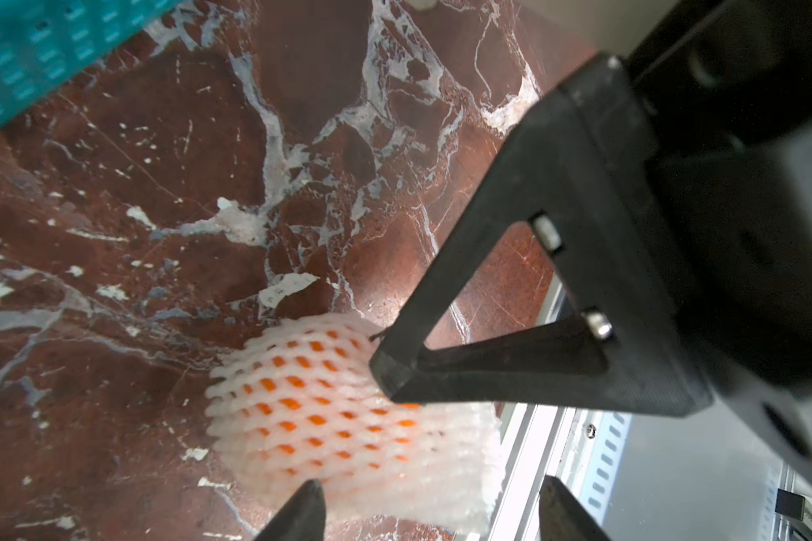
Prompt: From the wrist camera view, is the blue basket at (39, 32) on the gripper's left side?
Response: yes

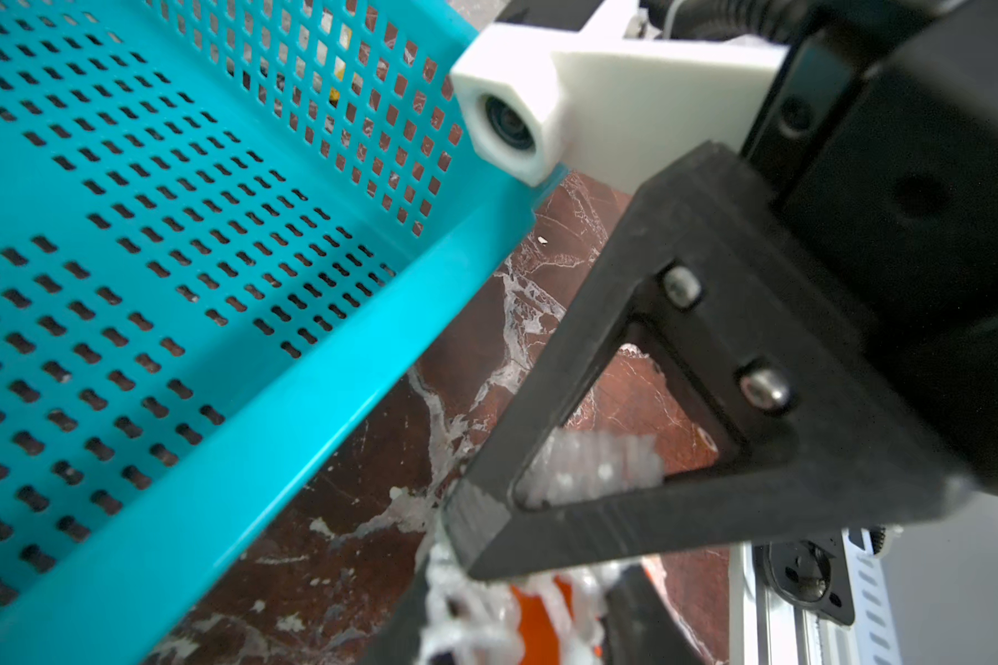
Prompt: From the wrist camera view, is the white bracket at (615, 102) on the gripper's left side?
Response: no

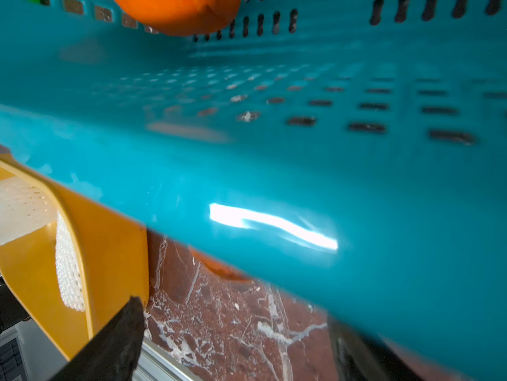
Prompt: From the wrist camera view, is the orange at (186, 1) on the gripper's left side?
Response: yes

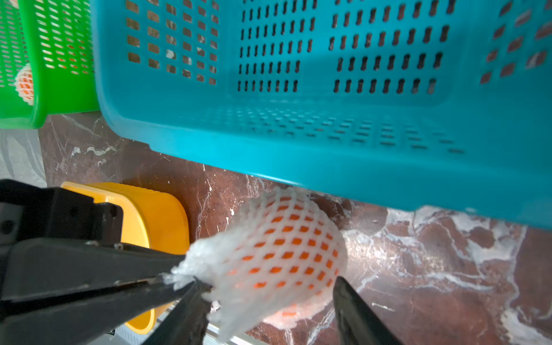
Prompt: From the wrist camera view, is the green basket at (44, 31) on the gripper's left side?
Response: yes

